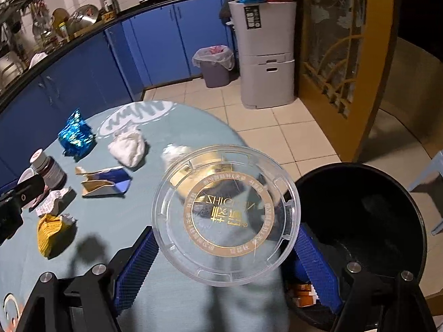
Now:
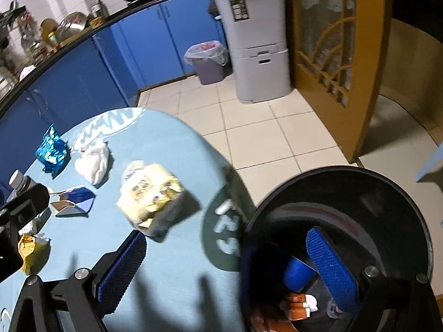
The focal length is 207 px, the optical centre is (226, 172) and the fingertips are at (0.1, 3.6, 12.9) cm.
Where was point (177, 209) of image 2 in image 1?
[227, 188]
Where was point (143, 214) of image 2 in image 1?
[198, 191]
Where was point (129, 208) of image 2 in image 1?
[182, 186]
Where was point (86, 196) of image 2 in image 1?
[120, 178]
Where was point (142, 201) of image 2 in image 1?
[196, 180]
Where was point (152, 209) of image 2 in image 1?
[207, 187]
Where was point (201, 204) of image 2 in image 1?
[244, 186]
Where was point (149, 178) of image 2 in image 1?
[202, 160]
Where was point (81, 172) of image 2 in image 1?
[116, 154]
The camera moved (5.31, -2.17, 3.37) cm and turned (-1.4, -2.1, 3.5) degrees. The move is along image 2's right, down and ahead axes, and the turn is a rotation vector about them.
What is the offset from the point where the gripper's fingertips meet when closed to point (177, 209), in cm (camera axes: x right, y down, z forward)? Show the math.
Match in image 1: (227, 188)
Lens distortion: small
With the camera's turn undone = (227, 188) rotated by (1.4, 2.1, -3.5) degrees = (235, 183)
Disparity in x = 235 - 177 = 58 px
Pixels from centre = 235 - 226 = 9 px
Depth = (focal length * move right - pixels from centre * move ahead) / disparity = (207 * 5.31 - 9 * 3.37) / 58 = (1099.17 - 30.33) / 58 = 1068.84 / 58 = 18.4 cm
Right of the camera ≈ -4.5 cm
Down from the camera ≈ 3.4 cm
From the fingertips = (right, down, depth) - fingertips = (-4.5, 3.4, 18.4) - (0.1, 3.6, 12.9) = (-4.6, -0.2, 5.5) cm
If I closed now, would that point be between the fingertips? no
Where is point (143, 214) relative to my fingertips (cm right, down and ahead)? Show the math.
Match in image 1: (198, 191)
Lens distortion: too large to triangulate
Depth ≈ 16.6 cm
Right of the camera ≈ -7.2 cm
Down from the camera ≈ 3.7 cm
From the fingertips = (right, down, depth) - fingertips = (-7.2, 3.7, 16.6) - (0.1, 3.6, 12.9) = (-7.3, 0.1, 3.7) cm
If I closed now, would that point be between the fingertips? no
